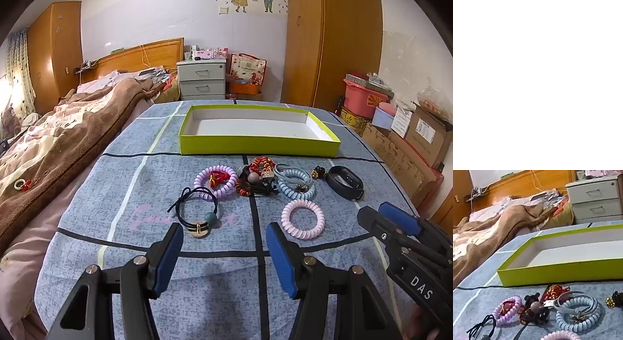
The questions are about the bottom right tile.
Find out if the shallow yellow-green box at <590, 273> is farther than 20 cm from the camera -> yes
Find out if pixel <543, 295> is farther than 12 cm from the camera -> yes
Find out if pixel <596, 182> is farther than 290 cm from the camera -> no
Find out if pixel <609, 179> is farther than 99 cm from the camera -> yes
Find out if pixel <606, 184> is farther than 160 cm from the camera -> no
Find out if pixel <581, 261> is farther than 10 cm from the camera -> yes
